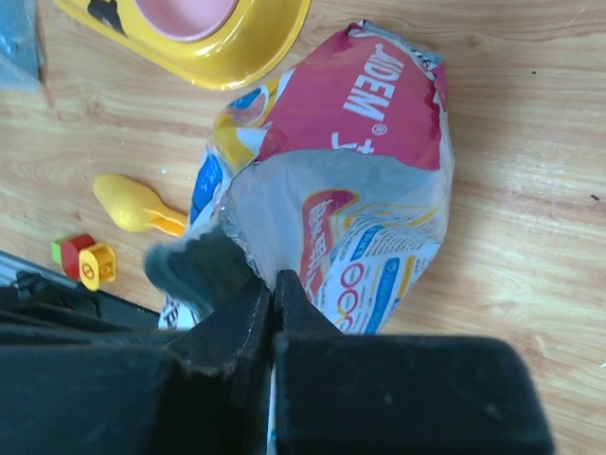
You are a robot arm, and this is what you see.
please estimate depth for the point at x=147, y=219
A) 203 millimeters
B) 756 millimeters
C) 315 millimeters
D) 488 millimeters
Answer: D) 488 millimeters
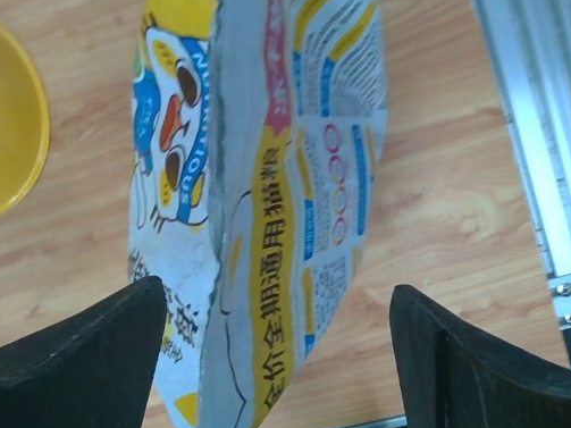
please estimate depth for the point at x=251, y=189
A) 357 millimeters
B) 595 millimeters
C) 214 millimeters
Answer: C) 214 millimeters
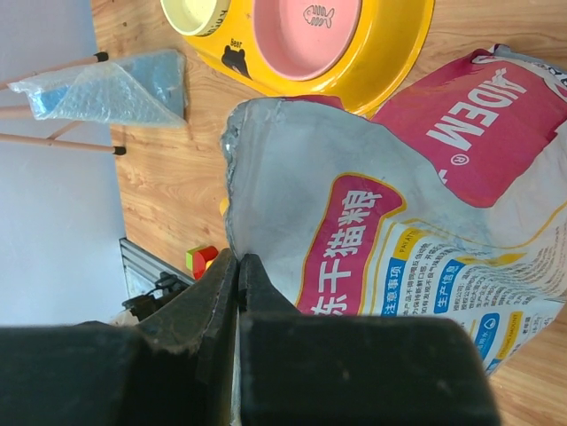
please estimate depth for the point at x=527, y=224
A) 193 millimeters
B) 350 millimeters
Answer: A) 193 millimeters
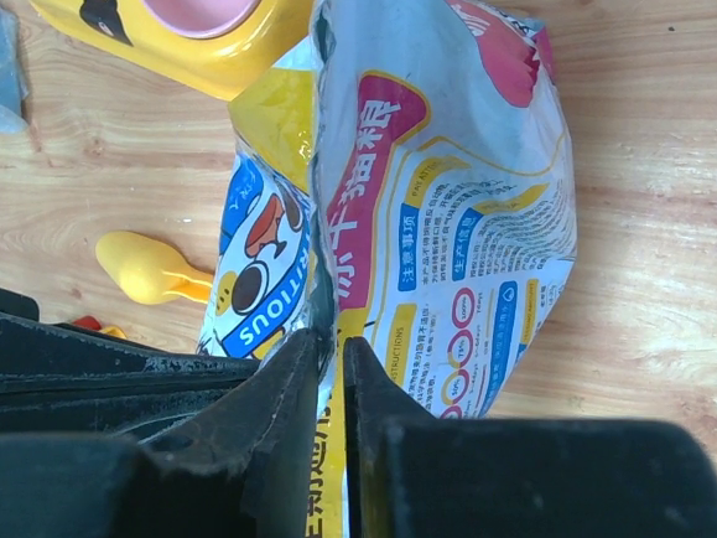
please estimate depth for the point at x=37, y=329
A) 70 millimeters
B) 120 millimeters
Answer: B) 120 millimeters
